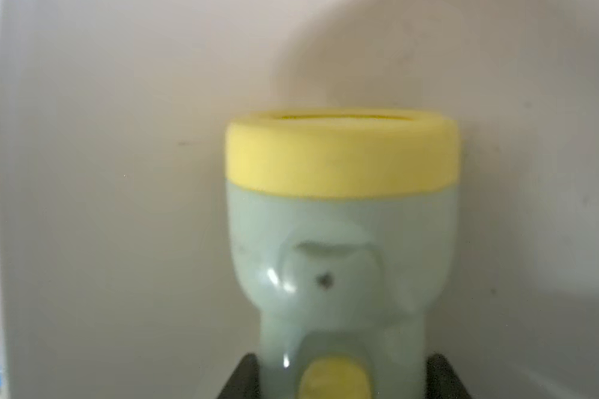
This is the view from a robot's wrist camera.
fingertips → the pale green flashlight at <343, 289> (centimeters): 4.4
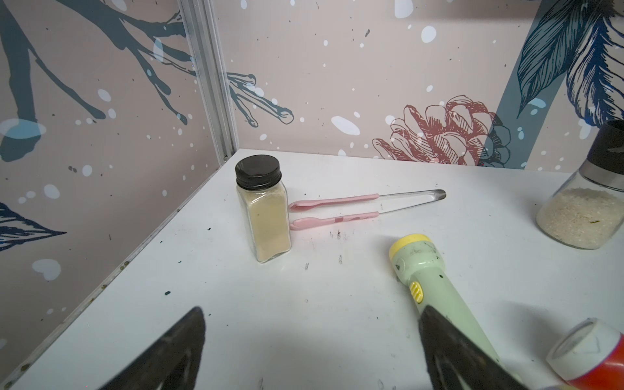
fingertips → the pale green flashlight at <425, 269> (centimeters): 14.5
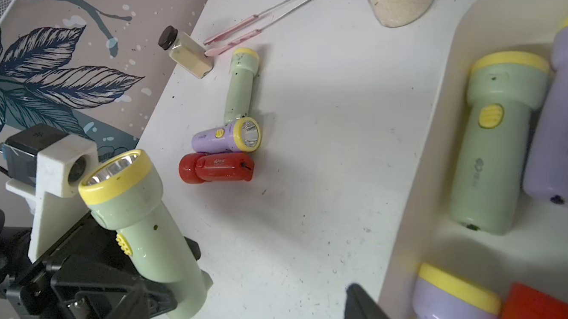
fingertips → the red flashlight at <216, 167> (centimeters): 30.4
